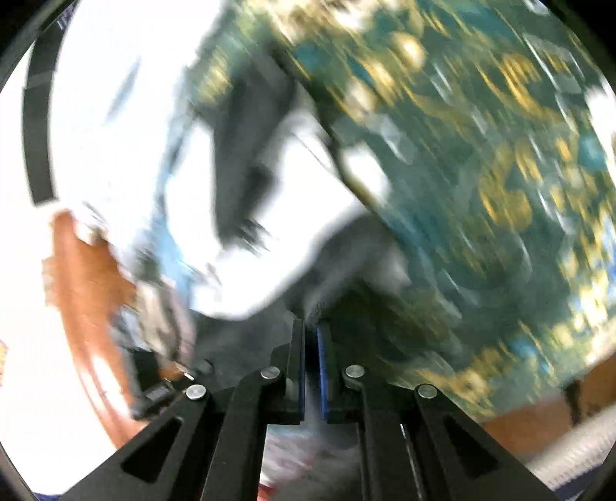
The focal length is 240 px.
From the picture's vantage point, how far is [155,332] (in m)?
0.533

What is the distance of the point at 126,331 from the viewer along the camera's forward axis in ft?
1.698

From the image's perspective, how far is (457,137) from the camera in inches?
5.34

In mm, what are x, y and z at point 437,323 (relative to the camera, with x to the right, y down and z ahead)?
(116, 55, 186)

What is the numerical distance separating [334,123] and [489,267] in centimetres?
18.5

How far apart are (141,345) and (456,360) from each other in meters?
0.699

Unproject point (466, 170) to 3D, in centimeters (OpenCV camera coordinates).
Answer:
(11.8, -6.8, 14.0)

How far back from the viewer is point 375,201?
7.64 inches

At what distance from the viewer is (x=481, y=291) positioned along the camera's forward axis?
0.155m

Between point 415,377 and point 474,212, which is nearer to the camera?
point 474,212

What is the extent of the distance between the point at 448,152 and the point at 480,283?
106mm

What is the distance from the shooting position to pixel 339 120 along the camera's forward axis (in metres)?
0.193

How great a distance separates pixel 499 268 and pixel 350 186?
0.146m

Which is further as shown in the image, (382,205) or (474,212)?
(382,205)

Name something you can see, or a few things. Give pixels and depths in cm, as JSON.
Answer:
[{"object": "blanket", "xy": [481, 174], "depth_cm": 13.2}]

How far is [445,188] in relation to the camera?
15.4 cm

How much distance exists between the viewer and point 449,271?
0.555ft
